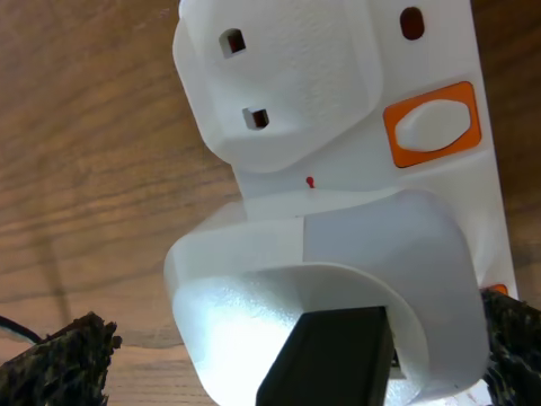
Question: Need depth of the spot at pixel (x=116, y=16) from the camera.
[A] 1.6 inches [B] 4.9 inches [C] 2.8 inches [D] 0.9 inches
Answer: [B] 4.9 inches

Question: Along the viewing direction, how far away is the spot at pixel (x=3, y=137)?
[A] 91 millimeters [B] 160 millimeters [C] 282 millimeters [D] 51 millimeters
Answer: [B] 160 millimeters

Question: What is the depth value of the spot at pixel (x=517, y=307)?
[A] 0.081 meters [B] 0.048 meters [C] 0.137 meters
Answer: [A] 0.081 meters

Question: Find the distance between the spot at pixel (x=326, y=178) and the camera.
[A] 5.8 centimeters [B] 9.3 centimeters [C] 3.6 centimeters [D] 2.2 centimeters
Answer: [B] 9.3 centimeters

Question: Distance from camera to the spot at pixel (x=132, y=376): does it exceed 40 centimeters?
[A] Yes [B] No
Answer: [B] No

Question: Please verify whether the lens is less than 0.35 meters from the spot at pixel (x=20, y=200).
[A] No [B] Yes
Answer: [B] Yes

